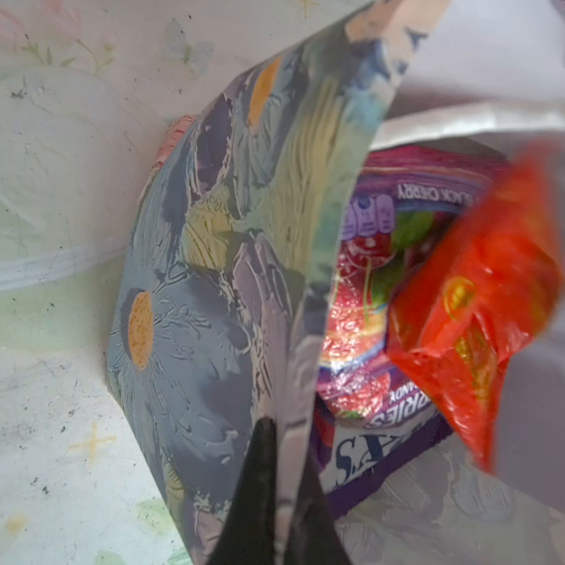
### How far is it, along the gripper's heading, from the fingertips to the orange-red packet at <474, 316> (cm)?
Approx. 5.5 cm.

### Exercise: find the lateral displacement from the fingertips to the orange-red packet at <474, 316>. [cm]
Right by 7.8 cm.

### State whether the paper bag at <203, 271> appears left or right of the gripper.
Left.

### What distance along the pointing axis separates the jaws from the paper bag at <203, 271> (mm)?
Approx. 54 mm.

